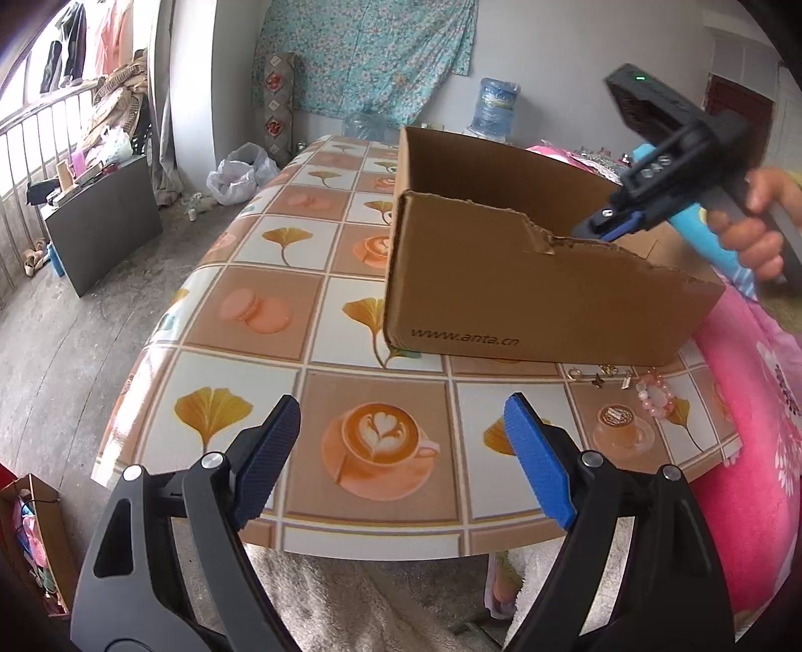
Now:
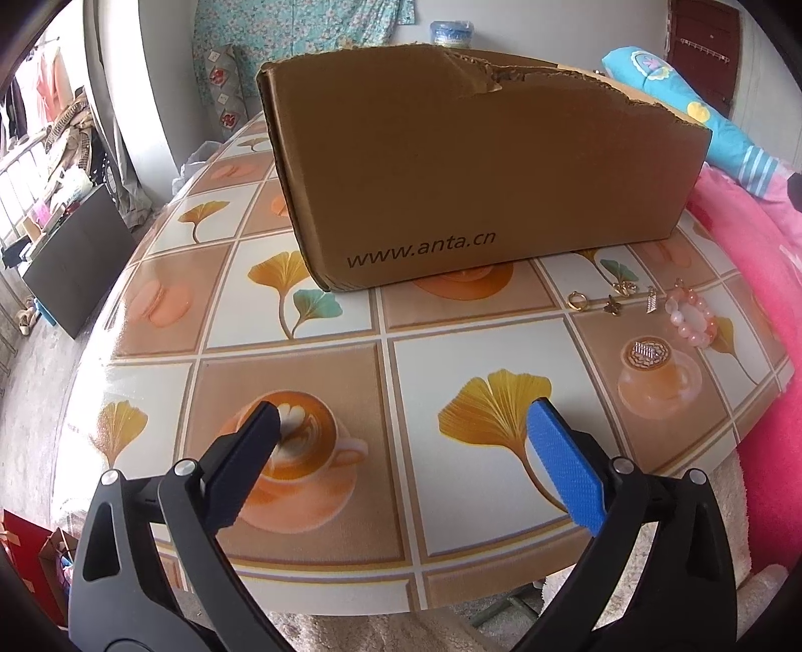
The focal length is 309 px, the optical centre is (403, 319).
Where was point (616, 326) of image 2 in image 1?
[597, 394]
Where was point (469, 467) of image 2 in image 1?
[499, 467]
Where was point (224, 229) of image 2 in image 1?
[313, 260]
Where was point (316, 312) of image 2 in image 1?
[402, 352]
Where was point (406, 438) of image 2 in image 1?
[463, 444]
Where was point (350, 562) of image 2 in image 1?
[423, 521]
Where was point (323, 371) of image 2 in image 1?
[409, 394]
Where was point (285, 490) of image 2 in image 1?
[382, 471]
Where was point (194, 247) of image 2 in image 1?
[285, 268]
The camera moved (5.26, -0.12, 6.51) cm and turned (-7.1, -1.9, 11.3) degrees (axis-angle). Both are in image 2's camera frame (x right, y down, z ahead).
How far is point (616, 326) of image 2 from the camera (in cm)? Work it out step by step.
Same point in image 1: (597, 394)
Lens distortion: too large to triangulate
Estimated depth: about 14.2 cm
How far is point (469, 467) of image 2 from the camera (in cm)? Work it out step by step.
Same point in image 1: (499, 467)
Lens distortion: too large to triangulate
Estimated depth: about 10.4 cm
